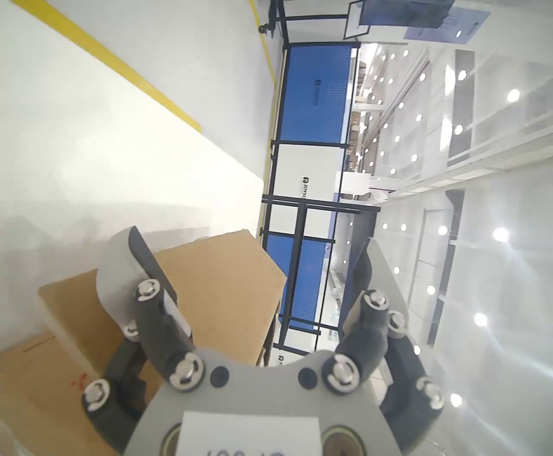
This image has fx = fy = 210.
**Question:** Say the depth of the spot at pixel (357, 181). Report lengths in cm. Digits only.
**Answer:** 591.8

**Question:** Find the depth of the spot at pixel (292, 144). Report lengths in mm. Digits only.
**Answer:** 3025

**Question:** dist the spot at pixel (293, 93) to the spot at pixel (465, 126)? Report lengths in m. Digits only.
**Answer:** 4.120

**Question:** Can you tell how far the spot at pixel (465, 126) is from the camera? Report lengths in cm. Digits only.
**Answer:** 413.9

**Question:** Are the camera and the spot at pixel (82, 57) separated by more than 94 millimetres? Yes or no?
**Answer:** yes

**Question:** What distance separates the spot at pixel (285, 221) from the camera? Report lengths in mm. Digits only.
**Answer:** 3153

